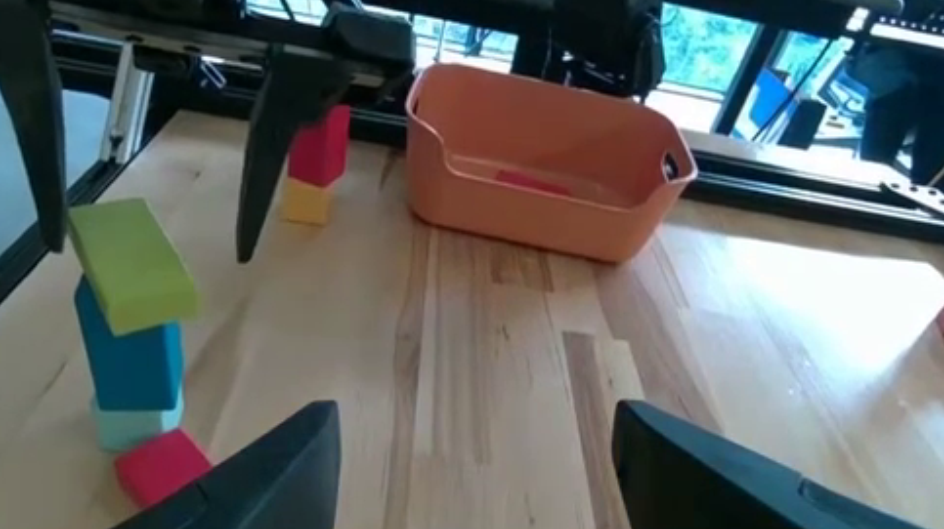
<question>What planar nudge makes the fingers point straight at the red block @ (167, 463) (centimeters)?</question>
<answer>You'd go 11.9 cm left and 9.4 cm down.</answer>
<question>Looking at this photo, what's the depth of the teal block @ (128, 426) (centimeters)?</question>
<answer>I'd estimate 26.8 cm.</answer>
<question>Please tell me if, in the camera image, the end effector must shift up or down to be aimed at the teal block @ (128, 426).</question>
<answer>The answer is down.</answer>
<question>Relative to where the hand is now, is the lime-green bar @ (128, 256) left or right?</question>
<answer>left</answer>
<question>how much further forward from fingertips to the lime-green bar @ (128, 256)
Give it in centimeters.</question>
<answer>It's 11.8 cm.</answer>
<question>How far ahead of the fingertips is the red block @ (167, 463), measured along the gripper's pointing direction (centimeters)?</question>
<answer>Around 13.0 cm forward.</answer>
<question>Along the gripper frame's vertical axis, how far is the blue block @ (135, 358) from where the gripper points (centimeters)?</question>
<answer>The up/down move of the end effector in its own frame that lines it up with the blue block @ (135, 358) is 4.4 cm down.</answer>
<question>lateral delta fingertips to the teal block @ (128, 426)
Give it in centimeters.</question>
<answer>13.7 cm left to line up with the teal block @ (128, 426).</answer>
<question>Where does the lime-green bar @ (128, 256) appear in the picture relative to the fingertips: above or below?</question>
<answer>The lime-green bar @ (128, 256) appears above the fingertips in the picture.</answer>
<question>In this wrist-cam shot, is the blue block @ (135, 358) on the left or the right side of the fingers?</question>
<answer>left</answer>
